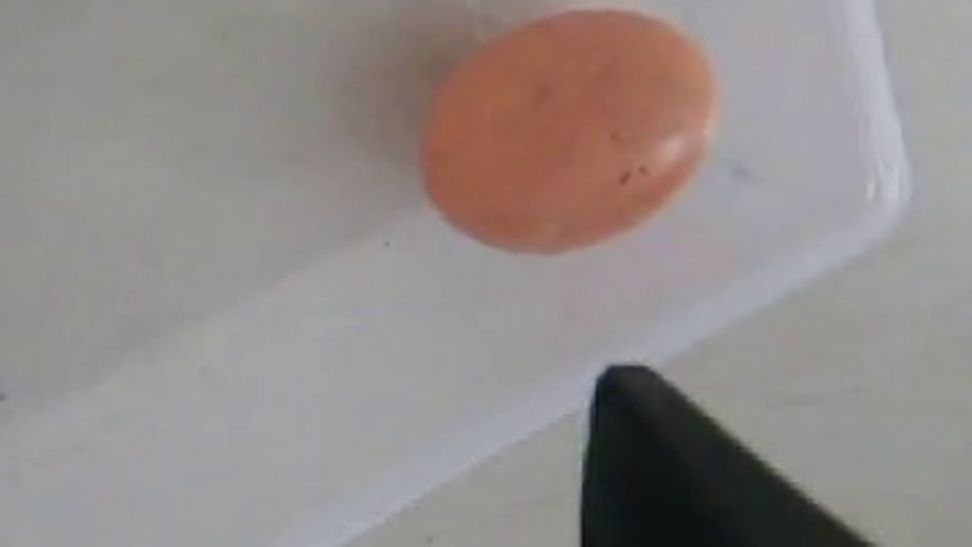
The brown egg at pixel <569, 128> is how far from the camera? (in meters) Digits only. 0.233
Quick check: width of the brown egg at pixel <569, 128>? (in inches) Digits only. 2.2
